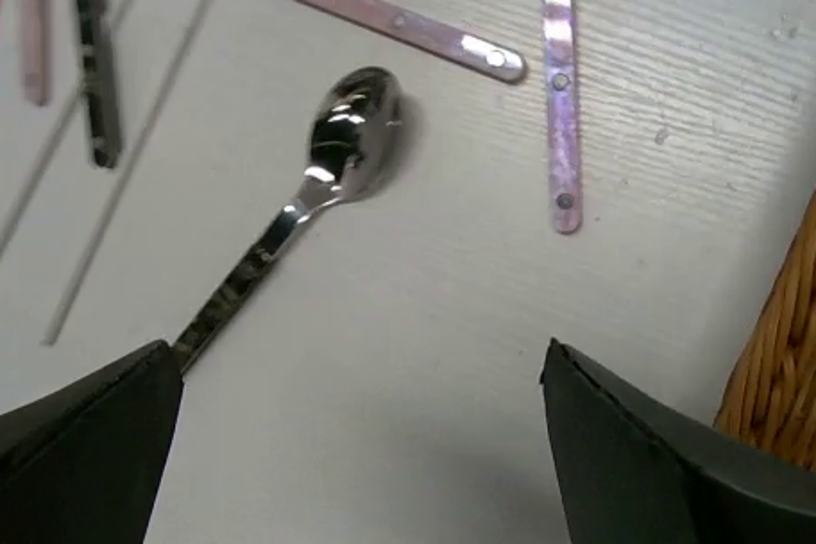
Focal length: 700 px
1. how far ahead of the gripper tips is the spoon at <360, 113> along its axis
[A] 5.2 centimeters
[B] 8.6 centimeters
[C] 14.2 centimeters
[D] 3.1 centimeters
[C]
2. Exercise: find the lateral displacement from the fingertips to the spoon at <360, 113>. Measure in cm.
Left: 0.6 centimeters.
